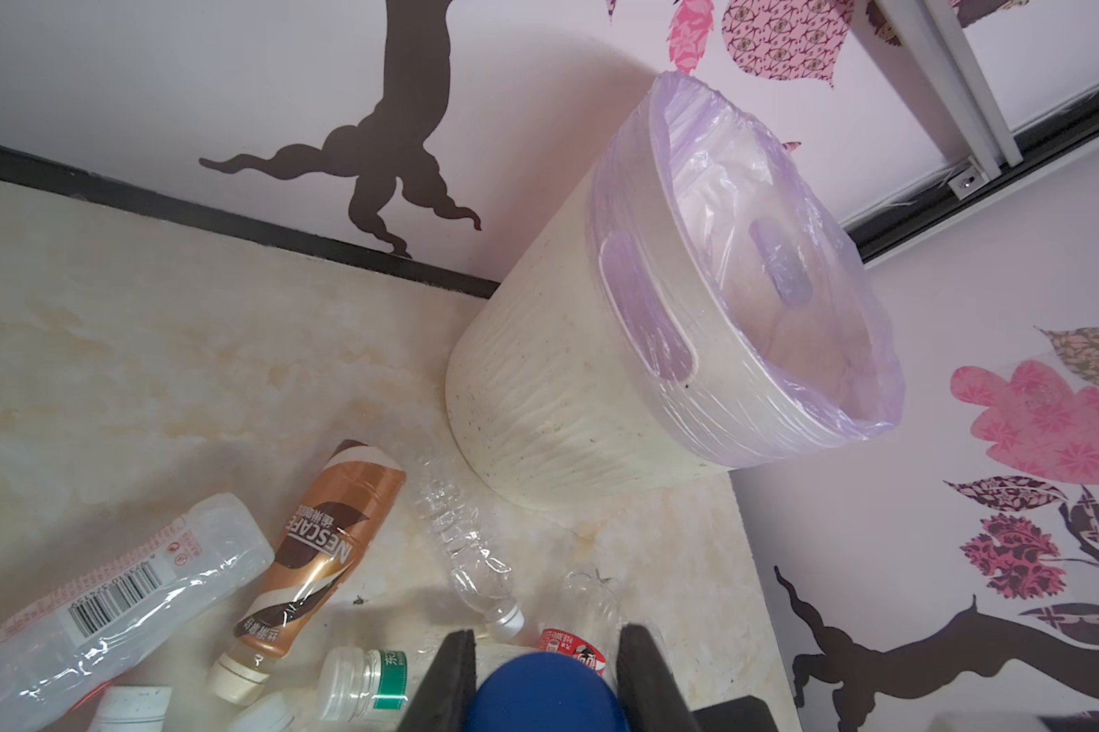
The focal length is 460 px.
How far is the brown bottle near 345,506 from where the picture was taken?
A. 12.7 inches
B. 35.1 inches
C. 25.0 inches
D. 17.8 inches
A

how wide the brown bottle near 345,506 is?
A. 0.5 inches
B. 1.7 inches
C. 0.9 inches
B

